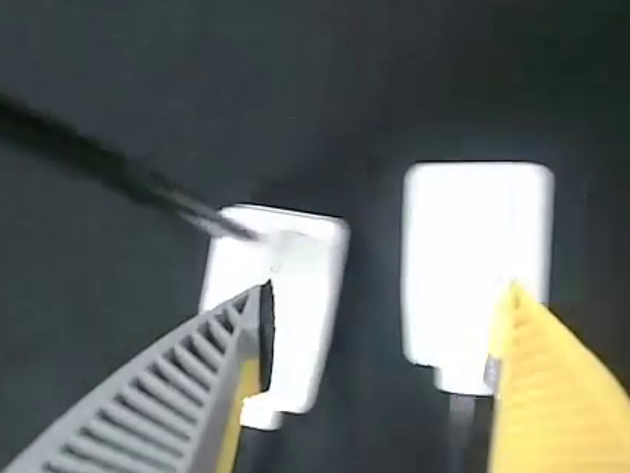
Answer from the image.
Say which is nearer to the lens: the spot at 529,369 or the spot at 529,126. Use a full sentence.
When the spot at 529,369 and the spot at 529,126 are compared by distance to the camera, the closer is the spot at 529,369.
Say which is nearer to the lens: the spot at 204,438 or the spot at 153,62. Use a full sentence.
When the spot at 204,438 and the spot at 153,62 are compared by distance to the camera, the closer is the spot at 204,438.
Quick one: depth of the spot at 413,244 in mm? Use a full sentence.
The camera is separated from the spot at 413,244 by 155mm.
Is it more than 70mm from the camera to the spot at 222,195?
Yes
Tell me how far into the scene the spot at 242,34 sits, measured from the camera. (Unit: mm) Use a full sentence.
Relative to the camera, the spot at 242,34 sits at a depth of 166mm.
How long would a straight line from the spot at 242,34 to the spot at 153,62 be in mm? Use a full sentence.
The straight-line distance between the spot at 242,34 and the spot at 153,62 is 24mm.
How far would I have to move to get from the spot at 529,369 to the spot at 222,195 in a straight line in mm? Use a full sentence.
The segment joining the spot at 529,369 and the spot at 222,195 has a length of 93mm.
